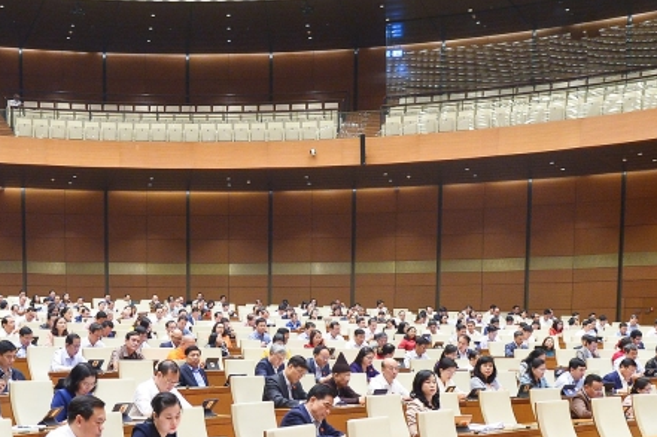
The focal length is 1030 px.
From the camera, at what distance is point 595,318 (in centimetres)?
1993

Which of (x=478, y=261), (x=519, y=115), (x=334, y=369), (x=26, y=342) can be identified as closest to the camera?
(x=334, y=369)

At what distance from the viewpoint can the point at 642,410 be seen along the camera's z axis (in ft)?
26.1

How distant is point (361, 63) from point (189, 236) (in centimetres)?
577

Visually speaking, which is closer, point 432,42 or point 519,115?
point 519,115

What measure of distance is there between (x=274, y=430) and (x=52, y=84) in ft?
70.1

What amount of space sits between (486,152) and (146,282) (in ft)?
29.2

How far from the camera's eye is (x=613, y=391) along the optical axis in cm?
953

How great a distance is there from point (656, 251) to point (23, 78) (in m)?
14.8

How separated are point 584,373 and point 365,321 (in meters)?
7.61

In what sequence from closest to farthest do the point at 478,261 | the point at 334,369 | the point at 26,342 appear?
the point at 334,369, the point at 26,342, the point at 478,261

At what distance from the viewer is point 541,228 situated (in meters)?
23.6

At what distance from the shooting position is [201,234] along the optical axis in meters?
24.7

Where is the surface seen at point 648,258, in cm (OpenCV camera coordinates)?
(661, 89, 2240)

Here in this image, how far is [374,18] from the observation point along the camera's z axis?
22.7 metres

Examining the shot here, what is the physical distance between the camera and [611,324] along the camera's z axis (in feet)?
65.1

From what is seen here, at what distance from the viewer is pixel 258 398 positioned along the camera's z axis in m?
8.19

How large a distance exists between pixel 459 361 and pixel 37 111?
38.7ft

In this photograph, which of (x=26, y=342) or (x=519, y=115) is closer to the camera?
(x=26, y=342)

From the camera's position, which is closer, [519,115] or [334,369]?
[334,369]

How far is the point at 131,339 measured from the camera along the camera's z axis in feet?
31.8

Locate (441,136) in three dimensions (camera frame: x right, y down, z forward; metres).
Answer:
(2.15, -1.55, 20.59)

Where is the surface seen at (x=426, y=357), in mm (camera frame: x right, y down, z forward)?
(1102, 1577, 11754)
